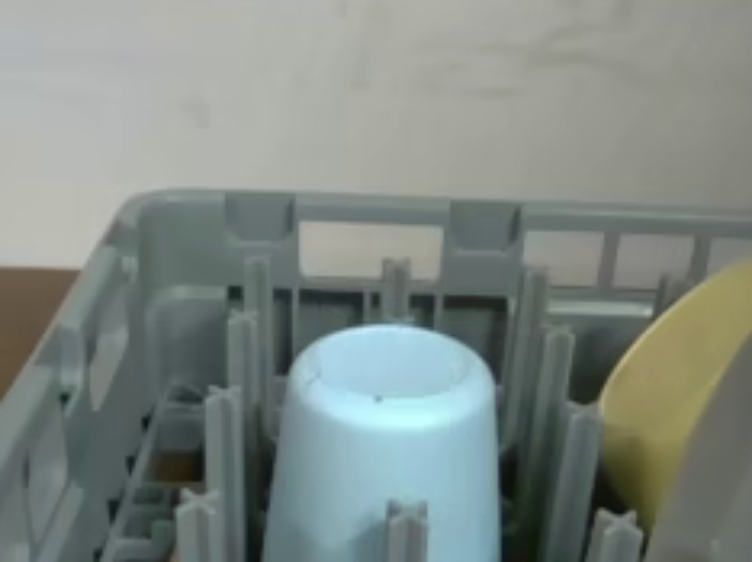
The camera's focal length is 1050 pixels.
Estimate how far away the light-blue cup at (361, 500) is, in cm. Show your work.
Physical span ≈ 6.5 cm
Endpoints: (271, 500), (496, 500)
Span in the image = 496 − 271 = 225 px
Depth = focal length × physical span / span in the image = 1050 × 6.5 / 225 = 30.3 cm
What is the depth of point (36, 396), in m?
0.295
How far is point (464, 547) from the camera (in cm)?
29.7
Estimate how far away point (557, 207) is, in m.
0.449
